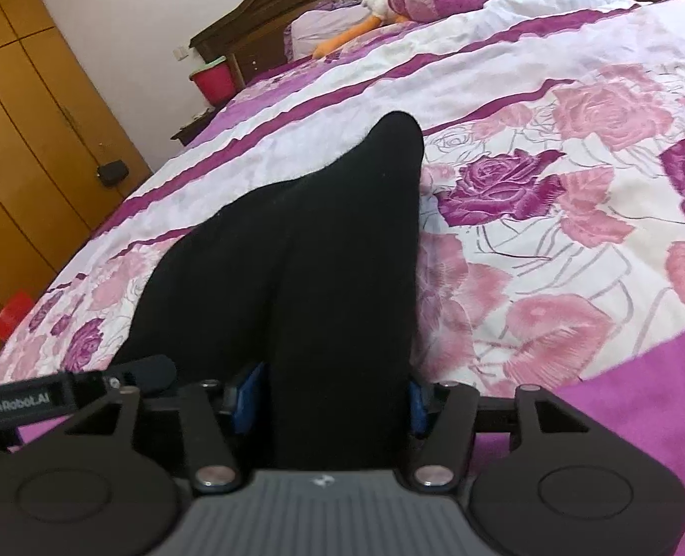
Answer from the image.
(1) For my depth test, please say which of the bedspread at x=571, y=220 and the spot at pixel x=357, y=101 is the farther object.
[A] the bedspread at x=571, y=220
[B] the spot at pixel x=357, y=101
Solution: B
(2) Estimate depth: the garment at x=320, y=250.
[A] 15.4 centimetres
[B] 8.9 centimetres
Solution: A
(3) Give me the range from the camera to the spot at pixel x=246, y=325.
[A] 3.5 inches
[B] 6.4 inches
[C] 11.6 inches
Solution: B
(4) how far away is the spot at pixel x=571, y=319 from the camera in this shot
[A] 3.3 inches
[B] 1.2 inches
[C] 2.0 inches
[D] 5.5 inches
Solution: D
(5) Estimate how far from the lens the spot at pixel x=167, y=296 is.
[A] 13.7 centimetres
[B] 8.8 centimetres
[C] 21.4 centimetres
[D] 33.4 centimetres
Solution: C
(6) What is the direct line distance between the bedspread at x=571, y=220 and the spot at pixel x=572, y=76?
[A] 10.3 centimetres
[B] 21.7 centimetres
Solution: B
